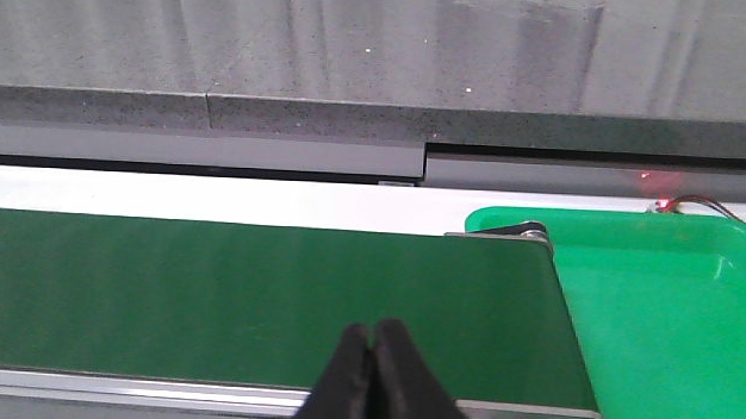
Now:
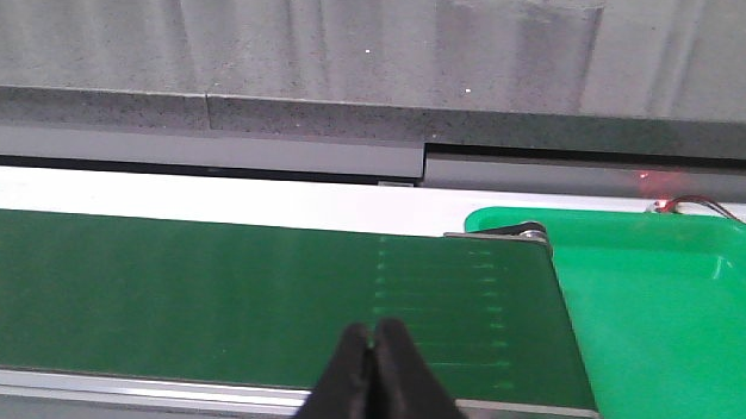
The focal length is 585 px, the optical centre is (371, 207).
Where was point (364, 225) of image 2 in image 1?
[364, 225]
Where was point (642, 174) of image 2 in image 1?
[644, 174]
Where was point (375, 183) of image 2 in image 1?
[376, 183]
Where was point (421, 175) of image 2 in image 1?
[421, 175]
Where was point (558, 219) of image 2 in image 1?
[559, 219]
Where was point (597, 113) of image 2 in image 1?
[598, 113]
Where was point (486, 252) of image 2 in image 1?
[487, 252]
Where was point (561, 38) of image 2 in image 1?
[562, 38]
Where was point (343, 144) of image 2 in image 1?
[344, 144]
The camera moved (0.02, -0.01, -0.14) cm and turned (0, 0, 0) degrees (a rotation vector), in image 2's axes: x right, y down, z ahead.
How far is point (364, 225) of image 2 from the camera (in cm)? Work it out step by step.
Same point in image 1: (364, 225)
Lens distortion: small
Corrected for the turn = (364, 225) rotated by (0, 0, 0) degrees = (364, 225)
Shift in x = 364 − 364 = 0 px, too small to triangulate
Estimated depth ≈ 56.6 cm
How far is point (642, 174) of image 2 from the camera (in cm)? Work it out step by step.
Same point in image 1: (644, 174)
Lens distortion: small
Corrected for the turn = (644, 174) rotated by (0, 0, 0) degrees = (644, 174)
Shift in x = 644 − 642 = 2 px, too small to triangulate
Estimated depth ≈ 61.1 cm
